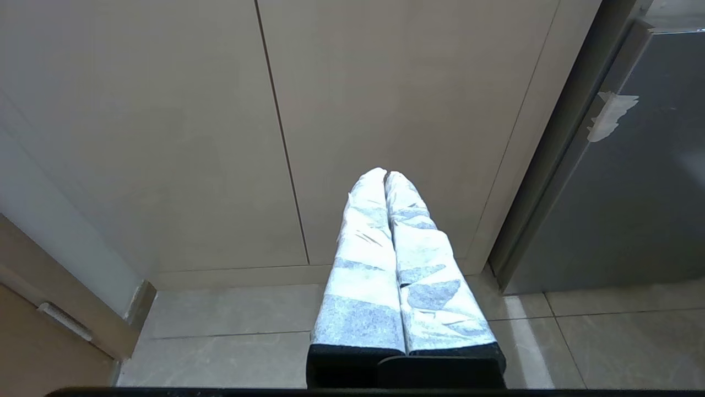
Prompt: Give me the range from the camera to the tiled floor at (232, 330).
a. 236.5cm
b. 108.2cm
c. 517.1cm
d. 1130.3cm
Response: b. 108.2cm

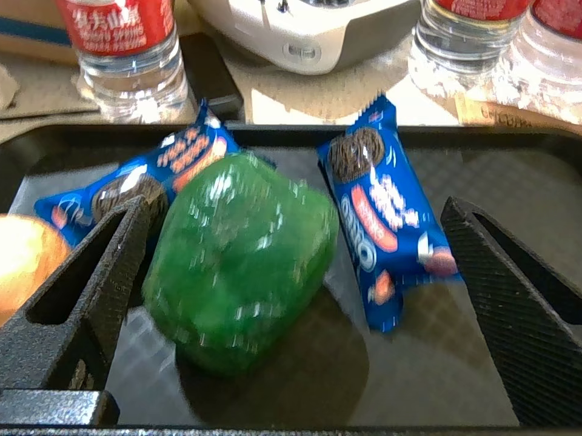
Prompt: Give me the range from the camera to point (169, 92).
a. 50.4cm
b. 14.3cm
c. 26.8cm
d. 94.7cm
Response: c. 26.8cm

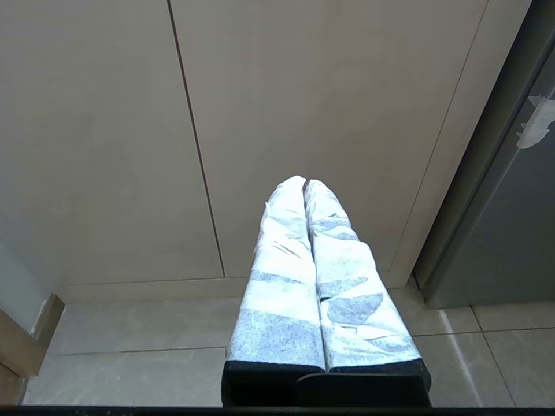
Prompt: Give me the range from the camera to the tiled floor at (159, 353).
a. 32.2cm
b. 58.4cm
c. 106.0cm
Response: c. 106.0cm

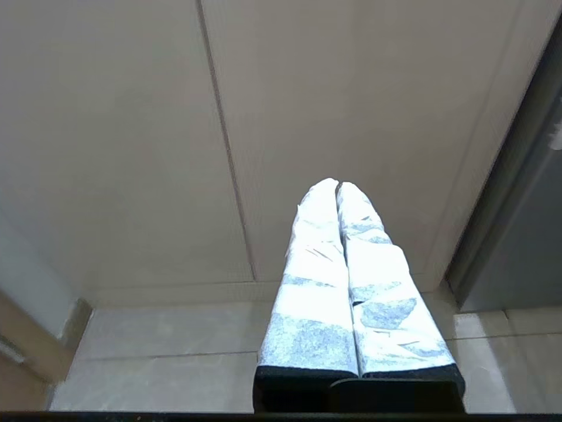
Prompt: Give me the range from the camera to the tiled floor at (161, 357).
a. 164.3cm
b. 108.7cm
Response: b. 108.7cm

